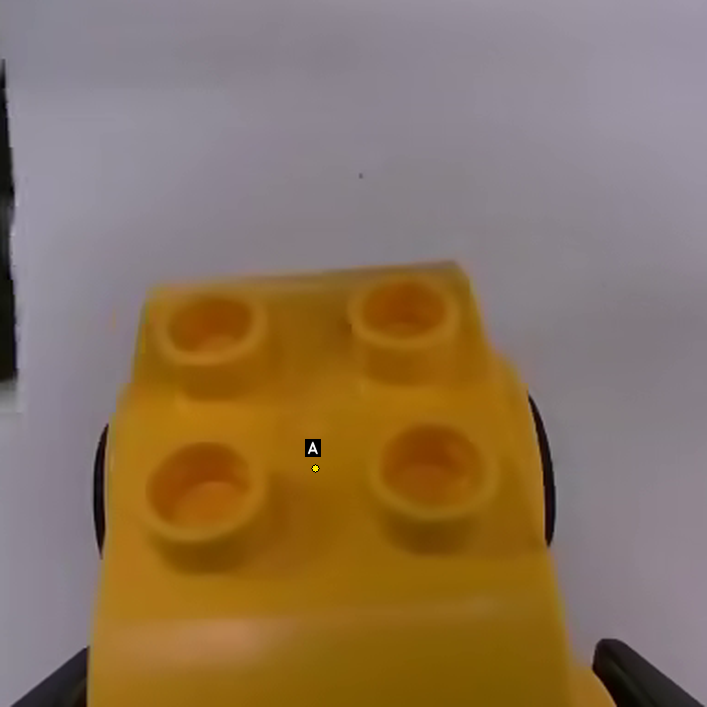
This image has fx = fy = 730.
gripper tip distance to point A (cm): 4.3
